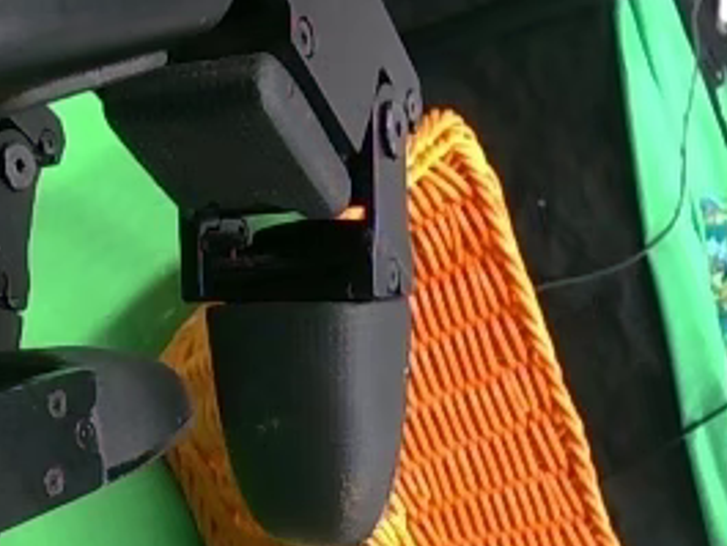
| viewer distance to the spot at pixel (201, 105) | 0.117m |
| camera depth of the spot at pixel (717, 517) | 0.992m |
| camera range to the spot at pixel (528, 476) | 0.466m |
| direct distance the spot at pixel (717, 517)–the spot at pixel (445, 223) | 0.658m |
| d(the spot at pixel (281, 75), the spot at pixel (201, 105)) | 0.009m |
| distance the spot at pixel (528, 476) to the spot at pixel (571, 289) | 0.495m |
